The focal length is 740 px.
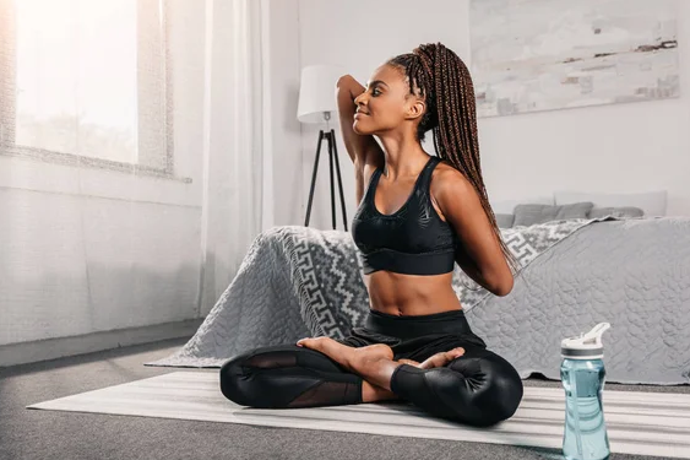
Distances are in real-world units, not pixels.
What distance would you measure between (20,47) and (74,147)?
432 mm

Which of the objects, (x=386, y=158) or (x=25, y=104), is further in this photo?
(x=25, y=104)

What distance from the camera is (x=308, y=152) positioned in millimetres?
5109

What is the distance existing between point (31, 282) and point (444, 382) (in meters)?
1.92

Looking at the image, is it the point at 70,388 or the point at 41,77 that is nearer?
the point at 70,388

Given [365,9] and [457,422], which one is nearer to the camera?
[457,422]

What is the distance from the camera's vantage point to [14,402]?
1935 millimetres

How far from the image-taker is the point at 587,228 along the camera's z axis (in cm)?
231

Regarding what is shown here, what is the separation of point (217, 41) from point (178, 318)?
5.04 feet

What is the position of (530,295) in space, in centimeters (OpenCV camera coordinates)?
(56, 20, 225)

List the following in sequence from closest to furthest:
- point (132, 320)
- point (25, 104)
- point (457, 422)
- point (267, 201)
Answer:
point (457, 422), point (25, 104), point (132, 320), point (267, 201)

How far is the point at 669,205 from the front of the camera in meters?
4.09

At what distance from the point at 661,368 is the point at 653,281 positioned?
0.25 m

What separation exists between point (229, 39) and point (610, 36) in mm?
2183

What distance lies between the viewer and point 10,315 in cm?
269

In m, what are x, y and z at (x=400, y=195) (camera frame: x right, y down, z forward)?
(0.12, -0.08, 1.65)

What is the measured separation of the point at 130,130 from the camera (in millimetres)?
3361

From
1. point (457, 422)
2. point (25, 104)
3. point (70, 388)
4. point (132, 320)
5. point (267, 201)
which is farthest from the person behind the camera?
point (267, 201)

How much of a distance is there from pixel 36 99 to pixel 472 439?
7.34ft

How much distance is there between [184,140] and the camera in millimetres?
3732

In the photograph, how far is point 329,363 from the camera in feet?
5.38

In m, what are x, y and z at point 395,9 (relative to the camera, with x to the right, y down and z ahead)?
(0.33, -1.46, 4.88)

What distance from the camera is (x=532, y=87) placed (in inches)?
174
